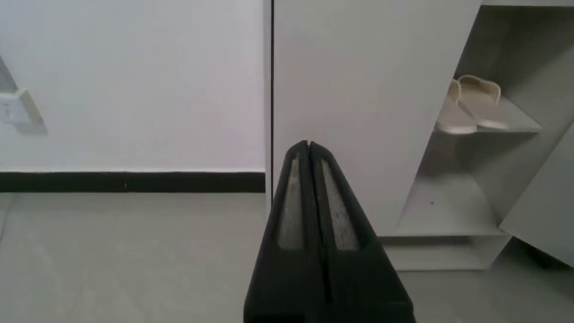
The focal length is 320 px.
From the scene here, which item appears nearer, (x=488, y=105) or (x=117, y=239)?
(x=488, y=105)

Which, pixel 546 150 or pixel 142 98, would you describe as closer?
pixel 546 150

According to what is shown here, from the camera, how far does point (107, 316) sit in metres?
0.691

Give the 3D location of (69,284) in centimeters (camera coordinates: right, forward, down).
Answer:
(-52.0, 74.3, 29.3)

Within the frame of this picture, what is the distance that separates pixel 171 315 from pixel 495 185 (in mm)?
807

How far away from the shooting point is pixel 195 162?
0.905 meters

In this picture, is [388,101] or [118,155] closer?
[388,101]

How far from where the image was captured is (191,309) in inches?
27.95

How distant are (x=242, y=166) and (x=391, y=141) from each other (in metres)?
0.499

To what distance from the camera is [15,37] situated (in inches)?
26.99

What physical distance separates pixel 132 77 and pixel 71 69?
137 millimetres

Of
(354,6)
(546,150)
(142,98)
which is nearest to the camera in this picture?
(354,6)

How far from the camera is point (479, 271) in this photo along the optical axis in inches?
31.83

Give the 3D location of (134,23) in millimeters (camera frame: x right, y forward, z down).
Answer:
(-326, 677, -293)

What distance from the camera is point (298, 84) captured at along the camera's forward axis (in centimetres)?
44.7

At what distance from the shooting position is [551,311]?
2.456ft

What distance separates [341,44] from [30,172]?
0.960 m

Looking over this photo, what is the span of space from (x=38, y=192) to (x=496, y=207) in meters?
1.250

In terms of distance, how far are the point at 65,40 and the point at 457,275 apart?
1075mm

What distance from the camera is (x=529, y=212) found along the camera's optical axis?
64.9 cm

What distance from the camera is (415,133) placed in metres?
0.522

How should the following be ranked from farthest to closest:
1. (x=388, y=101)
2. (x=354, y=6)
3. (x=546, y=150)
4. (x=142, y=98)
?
(x=142, y=98) > (x=546, y=150) > (x=388, y=101) > (x=354, y=6)

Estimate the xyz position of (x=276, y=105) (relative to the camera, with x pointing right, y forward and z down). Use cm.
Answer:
(-1.6, 46.1, -8.0)
